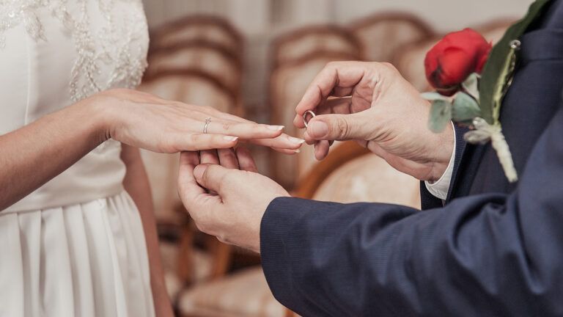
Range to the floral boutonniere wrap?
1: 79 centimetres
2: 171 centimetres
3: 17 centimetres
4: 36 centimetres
1
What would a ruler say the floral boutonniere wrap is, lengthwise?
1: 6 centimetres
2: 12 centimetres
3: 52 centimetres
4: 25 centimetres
2
